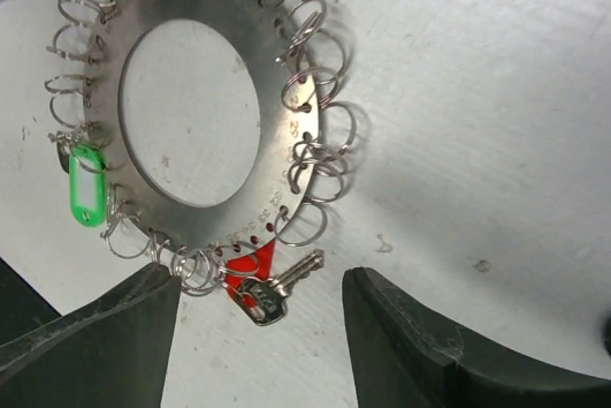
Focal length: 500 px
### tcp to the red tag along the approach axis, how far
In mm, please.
52 mm ahead.

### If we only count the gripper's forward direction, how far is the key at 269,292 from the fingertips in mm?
Looks like 40 mm.

